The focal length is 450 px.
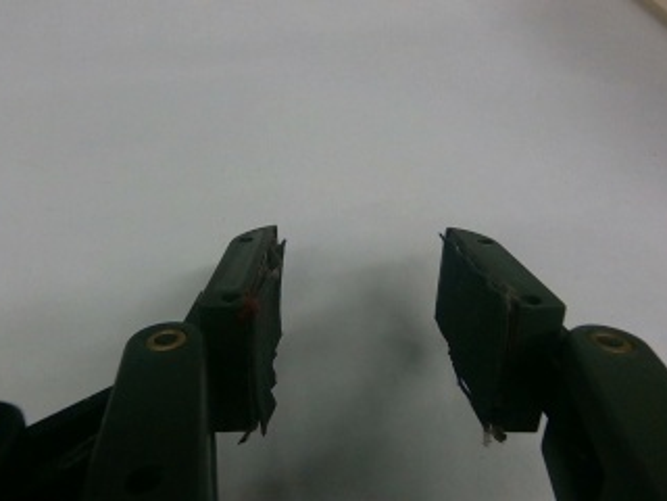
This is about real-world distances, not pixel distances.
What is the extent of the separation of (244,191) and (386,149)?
50 mm

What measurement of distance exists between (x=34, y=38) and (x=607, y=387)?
0.21m

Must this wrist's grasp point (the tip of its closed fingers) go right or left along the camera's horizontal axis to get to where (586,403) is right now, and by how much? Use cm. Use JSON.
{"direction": "right", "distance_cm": 2.5}

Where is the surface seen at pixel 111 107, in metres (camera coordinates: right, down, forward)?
(-0.077, -0.050, 0.154)

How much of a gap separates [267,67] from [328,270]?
0.291 ft

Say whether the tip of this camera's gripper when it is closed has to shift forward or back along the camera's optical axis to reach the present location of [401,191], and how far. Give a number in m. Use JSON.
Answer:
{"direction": "forward", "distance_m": 0.033}

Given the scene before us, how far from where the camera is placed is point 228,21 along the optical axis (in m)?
0.19

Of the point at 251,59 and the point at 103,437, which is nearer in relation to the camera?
the point at 103,437

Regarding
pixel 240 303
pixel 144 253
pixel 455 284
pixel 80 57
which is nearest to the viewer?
pixel 240 303

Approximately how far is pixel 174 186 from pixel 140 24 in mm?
89

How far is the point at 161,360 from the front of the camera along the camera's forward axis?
0.06 metres

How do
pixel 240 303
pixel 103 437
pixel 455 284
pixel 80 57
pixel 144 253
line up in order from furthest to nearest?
pixel 80 57 → pixel 144 253 → pixel 455 284 → pixel 240 303 → pixel 103 437

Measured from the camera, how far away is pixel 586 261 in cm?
13.7

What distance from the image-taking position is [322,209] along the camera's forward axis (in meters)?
0.14

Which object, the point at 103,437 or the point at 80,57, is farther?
the point at 80,57

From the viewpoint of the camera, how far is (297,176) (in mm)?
144

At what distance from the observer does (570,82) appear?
179 millimetres

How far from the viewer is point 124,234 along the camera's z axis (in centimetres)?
12.8

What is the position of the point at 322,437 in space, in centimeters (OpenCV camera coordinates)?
(-0.3, 4.5, 10.8)

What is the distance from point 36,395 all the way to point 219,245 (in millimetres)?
59

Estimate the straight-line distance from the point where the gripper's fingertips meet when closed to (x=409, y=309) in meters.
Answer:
0.03

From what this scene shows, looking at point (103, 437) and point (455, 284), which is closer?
point (103, 437)

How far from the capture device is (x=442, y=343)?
0.12m

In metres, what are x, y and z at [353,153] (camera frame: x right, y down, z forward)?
(0.006, -0.032, 0.151)

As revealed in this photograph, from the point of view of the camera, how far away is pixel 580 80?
18.1 centimetres

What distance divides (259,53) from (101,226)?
3.64 inches

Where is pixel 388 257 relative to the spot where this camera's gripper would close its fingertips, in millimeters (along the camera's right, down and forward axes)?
(10, 0, 22)
